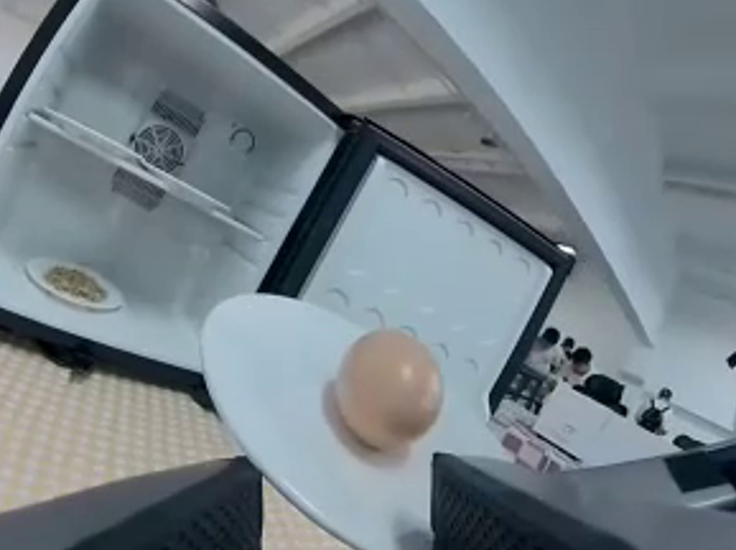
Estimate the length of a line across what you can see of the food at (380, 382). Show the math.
Real size: about 3.6 cm
Opposite edges: (349, 351), (426, 429)
Size in pixels = sqrt((426 - 349)^2 + (429 - 351)^2) = 110 px
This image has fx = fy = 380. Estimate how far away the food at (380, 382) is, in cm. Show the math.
Distance from the camera = focal length * real size / size in pixels = 380 * 3.6 / 110 = 12.4 cm
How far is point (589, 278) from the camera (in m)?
4.88
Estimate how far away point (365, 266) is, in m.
0.53
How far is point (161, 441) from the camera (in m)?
0.41
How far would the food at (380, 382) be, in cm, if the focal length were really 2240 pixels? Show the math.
Distance from the camera = focal length * real size / size in pixels = 2240 * 3.6 / 110 = 73.3 cm
